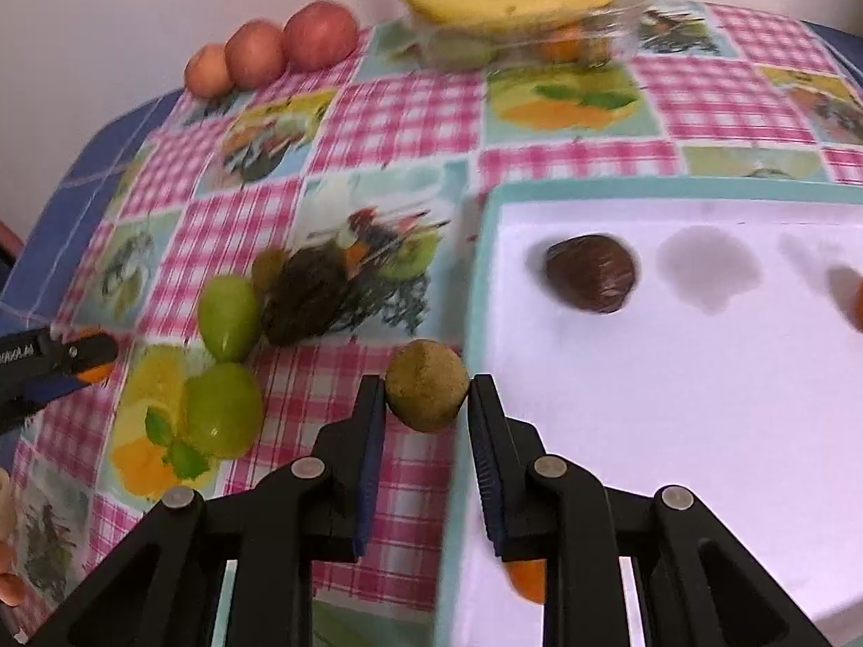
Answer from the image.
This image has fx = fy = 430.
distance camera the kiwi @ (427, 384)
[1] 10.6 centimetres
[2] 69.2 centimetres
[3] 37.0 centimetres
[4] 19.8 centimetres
[1]
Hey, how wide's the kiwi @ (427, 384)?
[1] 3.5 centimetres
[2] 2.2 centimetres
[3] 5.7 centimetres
[2]
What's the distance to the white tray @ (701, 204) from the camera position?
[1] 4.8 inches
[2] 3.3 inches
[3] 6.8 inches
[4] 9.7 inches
[3]
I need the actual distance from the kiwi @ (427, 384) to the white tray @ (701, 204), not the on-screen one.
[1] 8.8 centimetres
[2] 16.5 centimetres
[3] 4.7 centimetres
[2]
